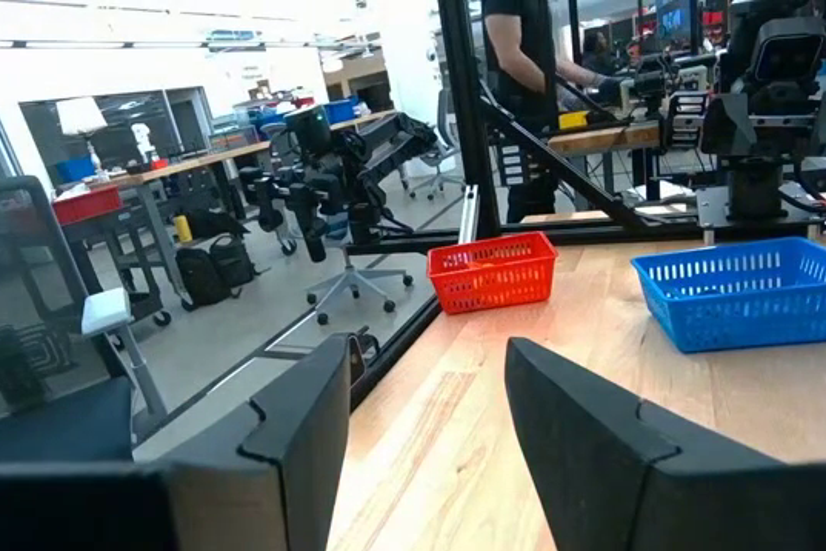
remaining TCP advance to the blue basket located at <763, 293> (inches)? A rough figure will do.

10 inches.

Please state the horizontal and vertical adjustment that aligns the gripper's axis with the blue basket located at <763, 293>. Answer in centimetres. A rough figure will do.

Right: 29 centimetres, down: 10 centimetres.

